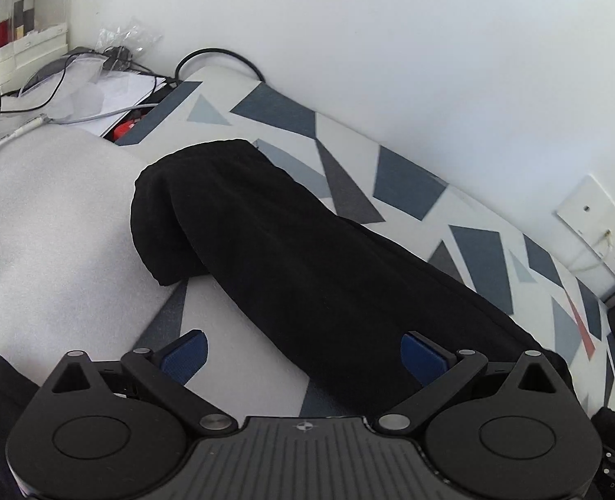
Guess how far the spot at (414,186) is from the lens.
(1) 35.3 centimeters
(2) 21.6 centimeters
1
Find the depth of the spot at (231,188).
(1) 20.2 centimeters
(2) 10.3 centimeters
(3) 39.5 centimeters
1
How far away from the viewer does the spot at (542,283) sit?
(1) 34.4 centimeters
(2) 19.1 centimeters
1
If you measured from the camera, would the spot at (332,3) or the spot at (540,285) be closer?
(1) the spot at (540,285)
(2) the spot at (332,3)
2
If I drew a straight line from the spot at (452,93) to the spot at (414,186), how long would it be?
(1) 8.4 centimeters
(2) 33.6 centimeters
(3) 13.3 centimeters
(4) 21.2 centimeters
3
